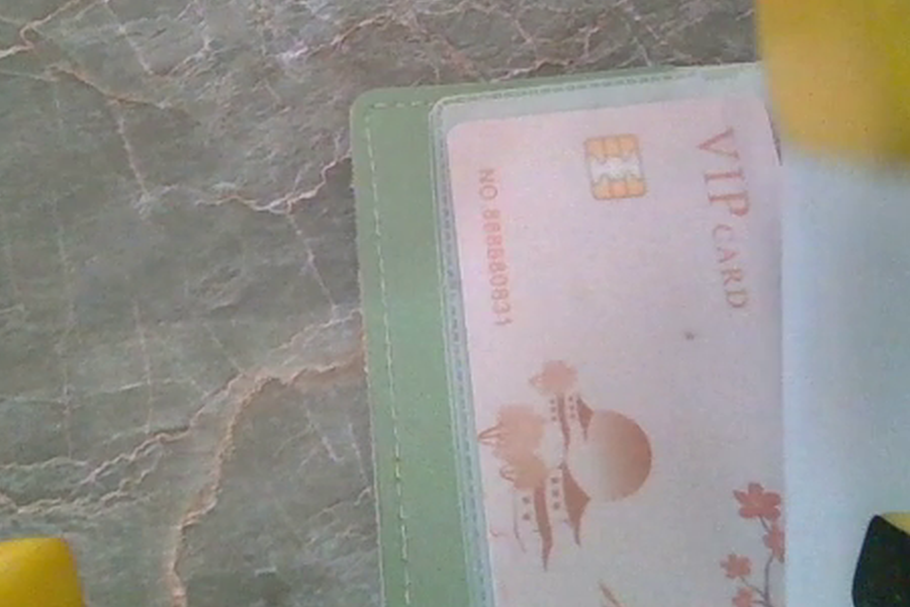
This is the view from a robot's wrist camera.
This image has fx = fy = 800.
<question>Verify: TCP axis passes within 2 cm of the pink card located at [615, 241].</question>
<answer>No.</answer>
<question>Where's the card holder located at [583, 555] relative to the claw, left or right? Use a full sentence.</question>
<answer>Compared with the jaws, the card holder located at [583, 555] is off to the right.</answer>
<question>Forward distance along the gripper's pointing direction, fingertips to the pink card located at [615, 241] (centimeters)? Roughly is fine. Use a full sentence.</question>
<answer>The pink card located at [615, 241] lies ahead of the gripper tips, along the gripper axis, by 5 cm.</answer>
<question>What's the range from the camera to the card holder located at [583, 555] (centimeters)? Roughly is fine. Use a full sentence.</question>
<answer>From the viewpoint of this photo, the card holder located at [583, 555] is 11 cm away.</answer>
